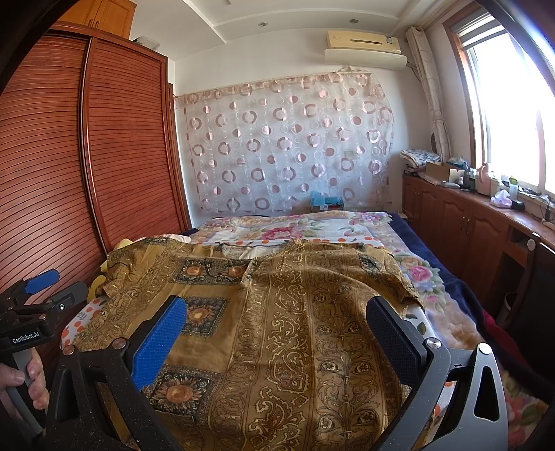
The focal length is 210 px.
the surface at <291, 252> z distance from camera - 490mm
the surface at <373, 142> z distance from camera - 1855mm
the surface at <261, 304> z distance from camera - 334mm
